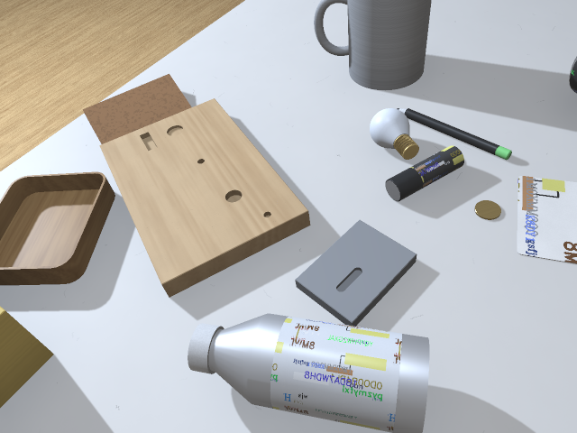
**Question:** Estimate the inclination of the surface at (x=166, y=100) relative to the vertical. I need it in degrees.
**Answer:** About 72 deg.

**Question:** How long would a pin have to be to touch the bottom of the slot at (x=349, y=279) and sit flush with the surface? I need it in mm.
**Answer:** About 3mm.

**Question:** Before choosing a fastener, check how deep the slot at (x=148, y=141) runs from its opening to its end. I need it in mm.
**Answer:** About 6mm.

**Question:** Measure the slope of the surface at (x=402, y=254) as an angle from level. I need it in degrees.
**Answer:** About 0 deg.

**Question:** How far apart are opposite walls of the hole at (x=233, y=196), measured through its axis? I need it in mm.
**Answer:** About 15mm.

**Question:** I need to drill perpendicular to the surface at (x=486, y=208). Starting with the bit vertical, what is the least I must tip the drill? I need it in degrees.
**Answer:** About 0 deg.

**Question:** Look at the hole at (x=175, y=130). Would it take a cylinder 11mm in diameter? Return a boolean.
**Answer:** True

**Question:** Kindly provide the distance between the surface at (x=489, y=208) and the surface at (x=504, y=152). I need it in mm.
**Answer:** About 65mm.

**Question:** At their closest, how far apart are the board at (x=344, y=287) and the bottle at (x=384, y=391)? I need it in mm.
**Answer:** About 18mm.

